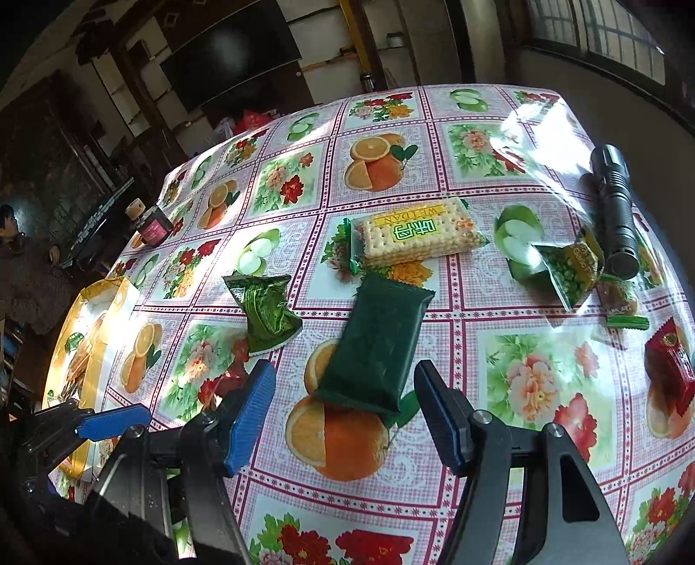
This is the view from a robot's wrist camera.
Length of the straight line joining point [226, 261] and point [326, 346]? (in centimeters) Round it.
Around 16cm.
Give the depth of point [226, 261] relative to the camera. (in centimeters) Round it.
Around 27cm.
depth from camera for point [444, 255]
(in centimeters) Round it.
Around 19cm.
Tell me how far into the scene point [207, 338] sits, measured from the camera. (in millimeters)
Around 211mm.
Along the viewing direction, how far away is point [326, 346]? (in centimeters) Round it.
Around 18cm.
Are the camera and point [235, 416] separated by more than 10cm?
No.
